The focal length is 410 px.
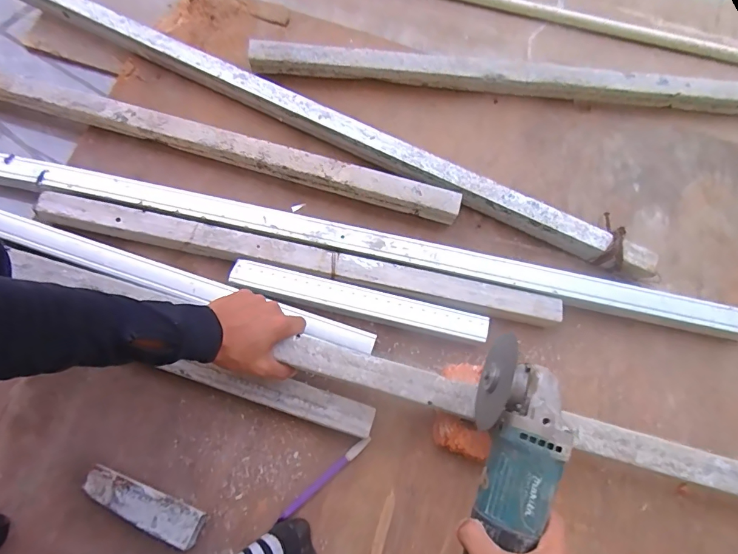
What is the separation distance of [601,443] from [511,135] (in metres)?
0.463

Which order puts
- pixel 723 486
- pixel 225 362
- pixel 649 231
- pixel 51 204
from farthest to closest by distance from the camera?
pixel 649 231 → pixel 51 204 → pixel 723 486 → pixel 225 362

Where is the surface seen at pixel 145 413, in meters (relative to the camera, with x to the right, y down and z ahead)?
(-0.289, 0.177, 0.520)

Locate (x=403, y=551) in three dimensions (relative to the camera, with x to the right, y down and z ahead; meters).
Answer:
(0.040, 0.326, 0.493)

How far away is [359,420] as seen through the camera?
19.62 inches

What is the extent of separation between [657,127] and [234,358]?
753 mm

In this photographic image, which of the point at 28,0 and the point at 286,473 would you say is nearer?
the point at 286,473

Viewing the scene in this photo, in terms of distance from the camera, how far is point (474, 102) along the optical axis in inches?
27.22

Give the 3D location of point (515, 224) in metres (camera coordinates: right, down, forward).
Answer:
(0.211, -0.076, 0.613)

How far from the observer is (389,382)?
0.466 m

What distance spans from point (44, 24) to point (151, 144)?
31.1cm

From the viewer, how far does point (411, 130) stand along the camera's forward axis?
673mm

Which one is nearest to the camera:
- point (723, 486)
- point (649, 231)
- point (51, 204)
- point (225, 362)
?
point (225, 362)

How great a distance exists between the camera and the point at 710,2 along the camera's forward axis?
2.656ft

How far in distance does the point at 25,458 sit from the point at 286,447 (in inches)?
12.82

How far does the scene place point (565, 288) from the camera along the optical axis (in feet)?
1.879

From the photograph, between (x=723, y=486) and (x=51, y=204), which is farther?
(x=51, y=204)

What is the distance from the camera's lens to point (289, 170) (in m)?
0.588

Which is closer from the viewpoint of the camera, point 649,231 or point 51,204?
point 51,204

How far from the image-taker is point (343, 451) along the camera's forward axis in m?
0.522

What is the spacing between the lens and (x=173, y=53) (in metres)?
0.634

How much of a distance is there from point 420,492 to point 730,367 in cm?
46.2

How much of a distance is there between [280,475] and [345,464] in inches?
3.27
